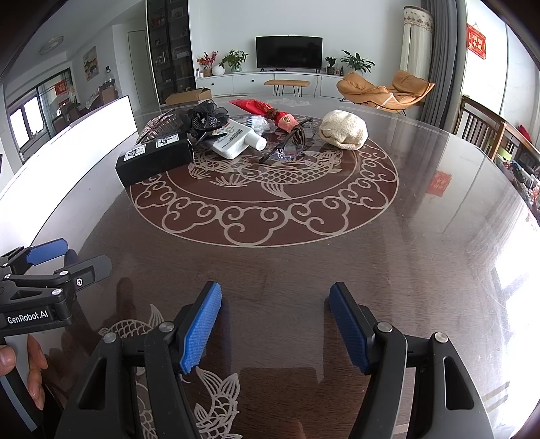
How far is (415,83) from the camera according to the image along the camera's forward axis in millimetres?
1246

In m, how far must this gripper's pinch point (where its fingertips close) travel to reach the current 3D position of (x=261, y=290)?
0.010

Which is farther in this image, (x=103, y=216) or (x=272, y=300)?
(x=103, y=216)

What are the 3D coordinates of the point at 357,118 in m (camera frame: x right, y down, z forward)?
(0.113, -0.155, 0.235)

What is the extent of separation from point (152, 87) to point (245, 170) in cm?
465.2

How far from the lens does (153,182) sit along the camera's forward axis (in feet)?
0.721

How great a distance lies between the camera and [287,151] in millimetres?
244

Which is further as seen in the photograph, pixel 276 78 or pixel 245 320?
pixel 276 78

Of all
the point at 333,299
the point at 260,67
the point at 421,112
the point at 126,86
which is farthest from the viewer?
the point at 126,86

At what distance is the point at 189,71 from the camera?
227.0 cm

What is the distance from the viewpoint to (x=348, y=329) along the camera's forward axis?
0.277ft

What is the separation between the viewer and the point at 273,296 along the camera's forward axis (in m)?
0.128

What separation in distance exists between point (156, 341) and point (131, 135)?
51.8 cm

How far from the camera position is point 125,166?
199mm

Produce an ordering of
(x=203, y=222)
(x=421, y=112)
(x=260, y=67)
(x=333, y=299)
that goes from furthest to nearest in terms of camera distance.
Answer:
(x=260, y=67) → (x=421, y=112) → (x=203, y=222) → (x=333, y=299)

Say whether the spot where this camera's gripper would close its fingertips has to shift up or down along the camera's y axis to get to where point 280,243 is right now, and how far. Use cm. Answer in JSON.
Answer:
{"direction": "up", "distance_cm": 2.8}

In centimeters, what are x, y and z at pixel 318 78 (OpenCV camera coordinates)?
(57.5, -198.3, 210.5)

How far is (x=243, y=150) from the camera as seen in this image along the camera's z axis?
24.8 centimetres

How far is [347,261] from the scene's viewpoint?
14.4 centimetres

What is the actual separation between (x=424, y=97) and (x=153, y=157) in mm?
2896

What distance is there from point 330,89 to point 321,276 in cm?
287.7

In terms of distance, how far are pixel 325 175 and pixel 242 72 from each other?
9.689ft

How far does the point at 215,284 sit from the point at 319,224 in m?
0.097

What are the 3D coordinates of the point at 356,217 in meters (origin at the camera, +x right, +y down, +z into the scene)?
(0.073, -0.013, 0.174)

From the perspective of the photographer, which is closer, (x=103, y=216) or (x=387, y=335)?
(x=387, y=335)

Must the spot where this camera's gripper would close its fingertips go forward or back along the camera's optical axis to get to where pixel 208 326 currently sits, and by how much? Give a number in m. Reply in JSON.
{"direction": "back", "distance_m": 0.035}

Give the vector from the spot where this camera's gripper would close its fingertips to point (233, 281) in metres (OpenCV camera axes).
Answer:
(-0.029, -0.003, 0.006)
